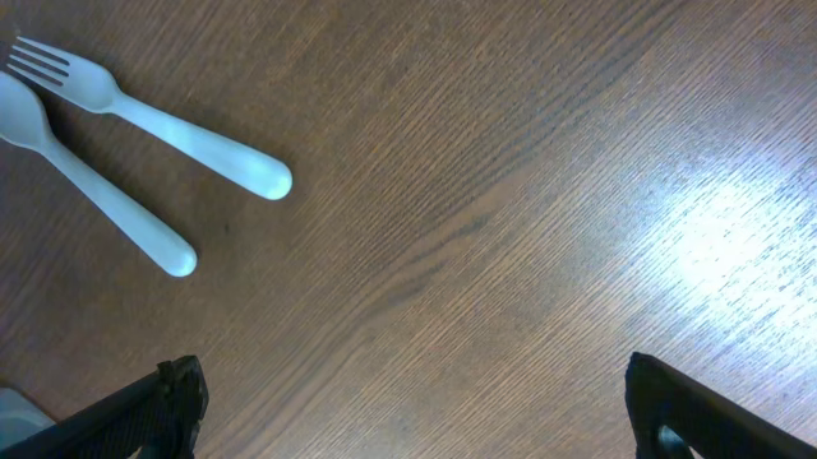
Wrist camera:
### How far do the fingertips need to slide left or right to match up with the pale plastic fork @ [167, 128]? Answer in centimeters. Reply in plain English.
The horizontal offset in the image from the tool tip to the pale plastic fork @ [167, 128] is 13.0 centimeters to the left.

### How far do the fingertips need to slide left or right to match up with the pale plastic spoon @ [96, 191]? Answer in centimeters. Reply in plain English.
The horizontal offset in the image from the tool tip to the pale plastic spoon @ [96, 191] is 17.6 centimeters to the left.

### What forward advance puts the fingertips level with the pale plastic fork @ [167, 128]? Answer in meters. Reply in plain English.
The approach-axis offset between the TCP and the pale plastic fork @ [167, 128] is 0.153 meters.

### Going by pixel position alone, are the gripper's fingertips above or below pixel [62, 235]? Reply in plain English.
The gripper's fingertips appear below pixel [62, 235] in the image.

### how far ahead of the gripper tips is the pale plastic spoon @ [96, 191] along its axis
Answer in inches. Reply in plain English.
The approach depth from the fingertips to the pale plastic spoon @ [96, 191] is about 5.8 inches.

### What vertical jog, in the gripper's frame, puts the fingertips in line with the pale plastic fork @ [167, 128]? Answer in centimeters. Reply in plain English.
For the arm to point straight at the pale plastic fork @ [167, 128], its up/down shift in the end effector's frame is 2.8 centimeters up.

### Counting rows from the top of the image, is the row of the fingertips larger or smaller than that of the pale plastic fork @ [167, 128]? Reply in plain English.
The row number is larger for the fingertips.

